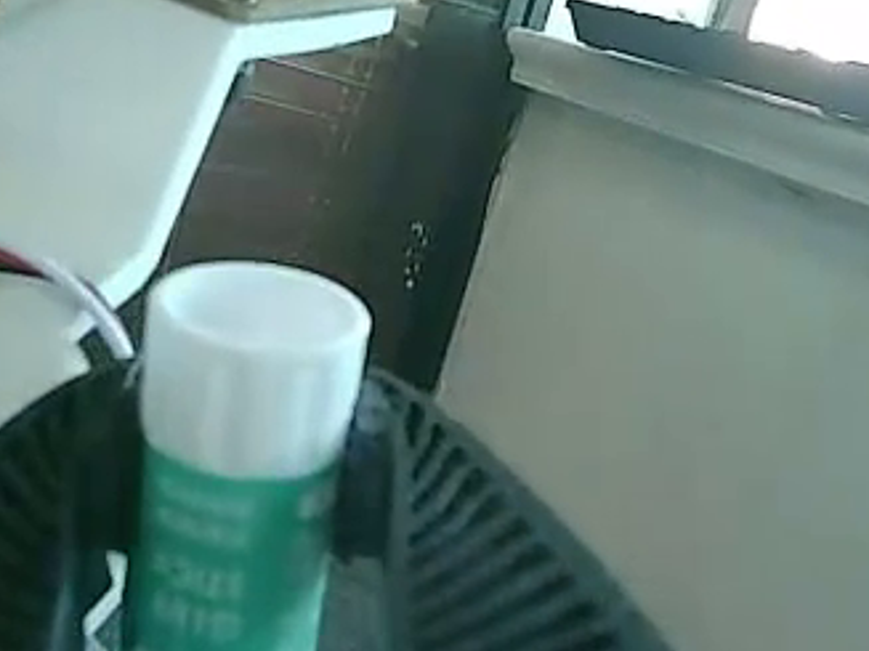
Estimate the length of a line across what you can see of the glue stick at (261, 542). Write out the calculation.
True span ≈ 1.9 cm
Edge pixels: (138, 526), (330, 552)
Apparent span = √((330 - 138)² + (552 - 526)²) = 194 px
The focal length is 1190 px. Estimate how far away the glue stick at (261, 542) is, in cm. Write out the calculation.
Distance = focal length × true span / apparent span = 1190 × 1.9 / 194 = 11.7 cm
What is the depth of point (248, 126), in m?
0.694
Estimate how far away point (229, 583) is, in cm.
11.3
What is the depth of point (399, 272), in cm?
74.7
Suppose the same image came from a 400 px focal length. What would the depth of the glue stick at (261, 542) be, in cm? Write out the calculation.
Distance = focal length × true span / apparent span = 400 × 1.9 / 194 = 3.9 cm
